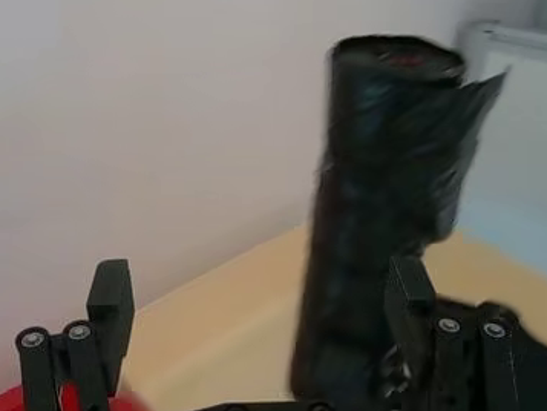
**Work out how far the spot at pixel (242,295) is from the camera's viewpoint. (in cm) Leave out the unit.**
59.2

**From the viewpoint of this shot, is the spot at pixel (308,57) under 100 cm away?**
Yep.

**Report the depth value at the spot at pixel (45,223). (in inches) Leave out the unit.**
17.5

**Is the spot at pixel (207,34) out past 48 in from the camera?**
Nope.

